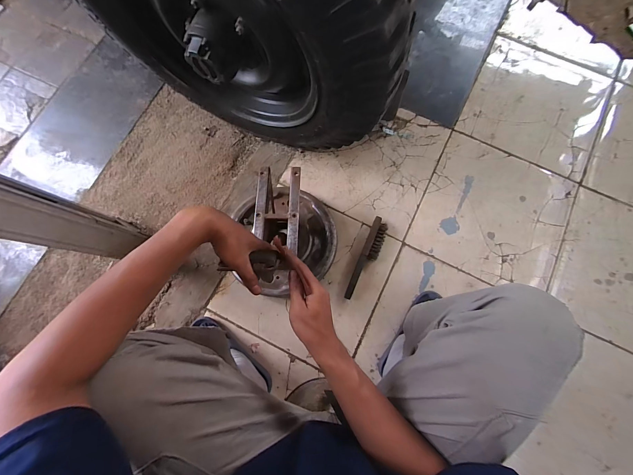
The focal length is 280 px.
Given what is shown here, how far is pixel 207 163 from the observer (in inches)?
33.64

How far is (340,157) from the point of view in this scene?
2.806ft

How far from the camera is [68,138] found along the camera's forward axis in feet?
2.90

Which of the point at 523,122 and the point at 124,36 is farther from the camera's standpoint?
the point at 523,122

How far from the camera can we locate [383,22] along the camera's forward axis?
0.36 metres

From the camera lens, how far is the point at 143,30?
0.59 m

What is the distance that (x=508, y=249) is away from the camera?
76.9 cm

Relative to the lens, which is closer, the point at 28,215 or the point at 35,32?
the point at 28,215

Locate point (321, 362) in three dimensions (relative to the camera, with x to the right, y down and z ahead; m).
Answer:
(0.007, 0.172, 0.383)

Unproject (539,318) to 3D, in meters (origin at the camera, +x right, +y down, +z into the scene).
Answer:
(0.246, 0.090, 0.307)

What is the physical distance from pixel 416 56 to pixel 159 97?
84.6 cm

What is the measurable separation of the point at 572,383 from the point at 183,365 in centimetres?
88.8

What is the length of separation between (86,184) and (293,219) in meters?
0.69

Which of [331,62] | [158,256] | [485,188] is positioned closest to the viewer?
[158,256]

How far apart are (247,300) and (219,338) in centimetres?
19.6

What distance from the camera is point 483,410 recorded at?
0.32m

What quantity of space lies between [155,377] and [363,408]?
256mm

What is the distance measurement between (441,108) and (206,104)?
708 mm

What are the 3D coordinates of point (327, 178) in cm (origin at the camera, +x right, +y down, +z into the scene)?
(3.3, -17.5, 83.4)

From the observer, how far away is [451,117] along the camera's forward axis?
2.846ft

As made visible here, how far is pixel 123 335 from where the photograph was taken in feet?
0.98

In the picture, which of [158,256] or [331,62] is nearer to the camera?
[158,256]

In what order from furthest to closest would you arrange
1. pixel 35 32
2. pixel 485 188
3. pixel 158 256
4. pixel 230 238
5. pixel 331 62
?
pixel 35 32 → pixel 485 188 → pixel 331 62 → pixel 230 238 → pixel 158 256
